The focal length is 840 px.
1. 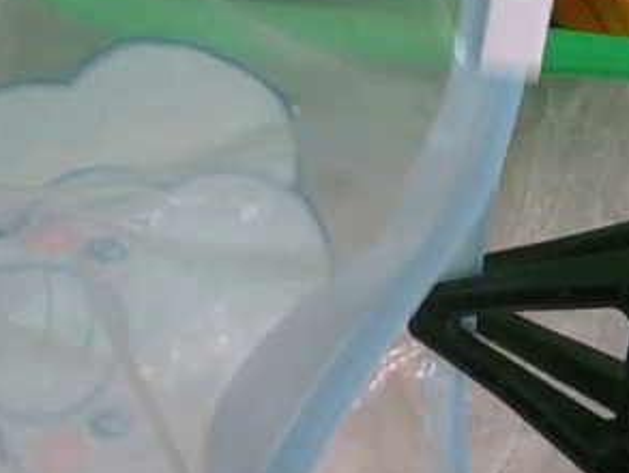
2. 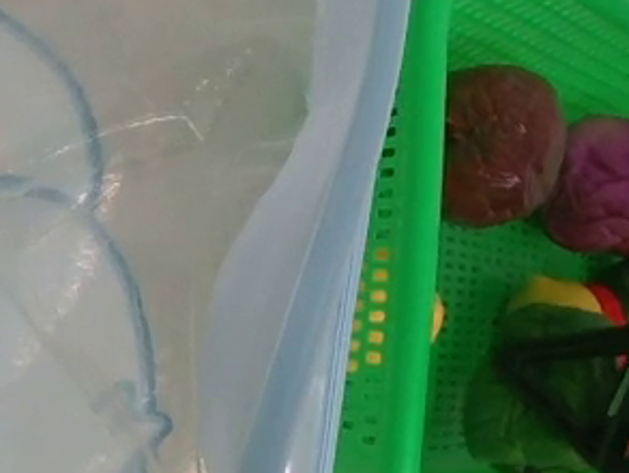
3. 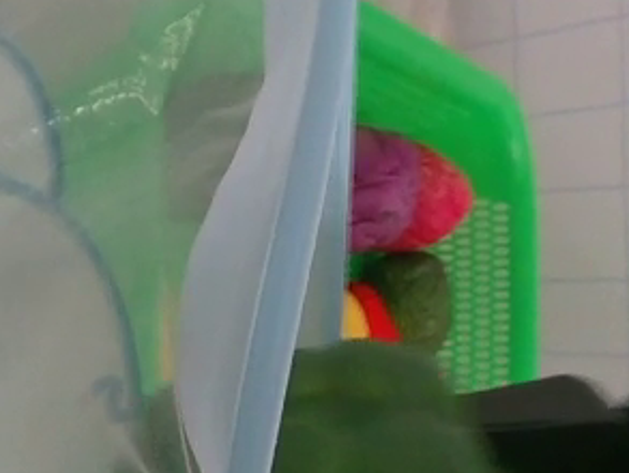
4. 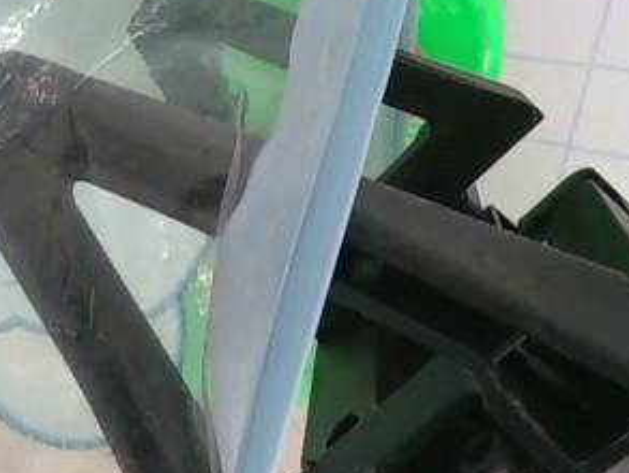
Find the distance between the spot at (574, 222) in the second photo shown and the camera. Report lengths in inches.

18.4 in.

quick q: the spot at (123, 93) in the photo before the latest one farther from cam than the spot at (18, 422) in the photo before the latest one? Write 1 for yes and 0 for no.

1

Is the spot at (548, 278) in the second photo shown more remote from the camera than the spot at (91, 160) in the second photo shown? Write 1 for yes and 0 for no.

1

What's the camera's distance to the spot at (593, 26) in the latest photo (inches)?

29.6 in.

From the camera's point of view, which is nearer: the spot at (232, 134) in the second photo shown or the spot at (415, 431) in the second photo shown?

The spot at (415, 431) in the second photo shown.

